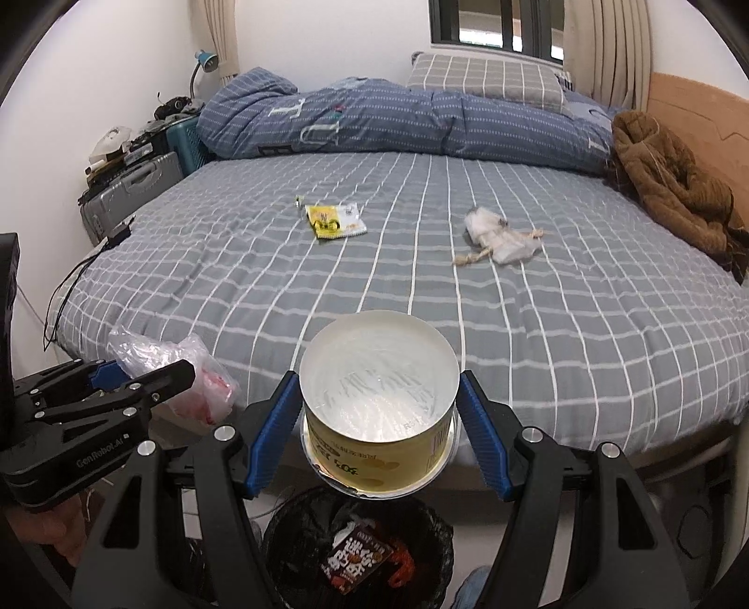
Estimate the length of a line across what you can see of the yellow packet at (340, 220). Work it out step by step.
True span ≈ 8.0 cm
Edges: (310, 222), (361, 220)
Span in the image = √((361 − 310)² + (222 − 220)²) = 51 px
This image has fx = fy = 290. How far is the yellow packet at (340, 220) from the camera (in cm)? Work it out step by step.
Distance = focal length × true span ÷ span in the image = 290 × 8.0 ÷ 51 = 45.5 cm
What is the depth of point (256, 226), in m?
0.451
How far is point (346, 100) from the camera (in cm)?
76.5
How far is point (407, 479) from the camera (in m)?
0.117
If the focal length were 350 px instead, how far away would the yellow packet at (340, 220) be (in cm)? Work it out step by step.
Distance = focal length × true span ÷ span in the image = 350 × 8.0 ÷ 51 = 54.9 cm
